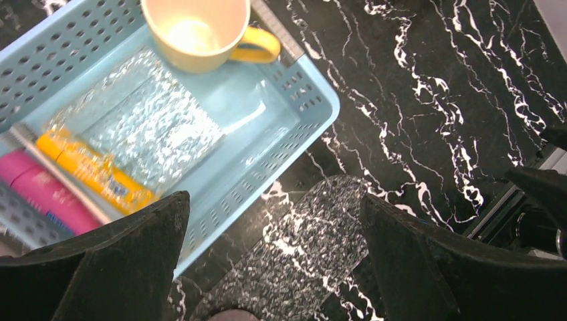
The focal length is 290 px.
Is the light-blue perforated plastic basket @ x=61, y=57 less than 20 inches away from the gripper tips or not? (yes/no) Yes
